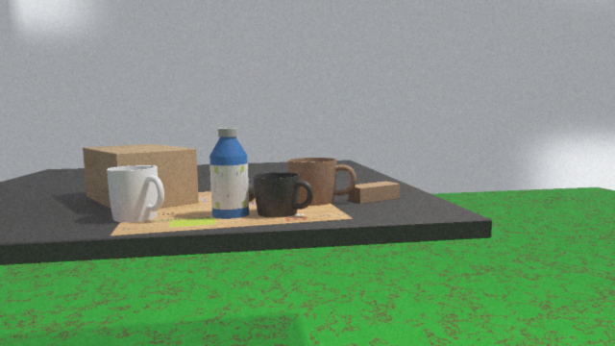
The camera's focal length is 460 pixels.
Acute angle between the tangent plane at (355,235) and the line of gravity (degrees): 0
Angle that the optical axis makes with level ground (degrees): 7
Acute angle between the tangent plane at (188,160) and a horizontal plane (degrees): 90
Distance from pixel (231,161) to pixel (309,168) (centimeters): 15
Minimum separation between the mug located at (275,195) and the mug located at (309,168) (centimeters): 3
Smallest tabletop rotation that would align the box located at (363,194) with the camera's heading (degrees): 60
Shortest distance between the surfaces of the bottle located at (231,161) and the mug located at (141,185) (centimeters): 7
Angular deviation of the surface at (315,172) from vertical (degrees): 2
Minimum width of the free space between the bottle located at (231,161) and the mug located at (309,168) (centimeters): 9
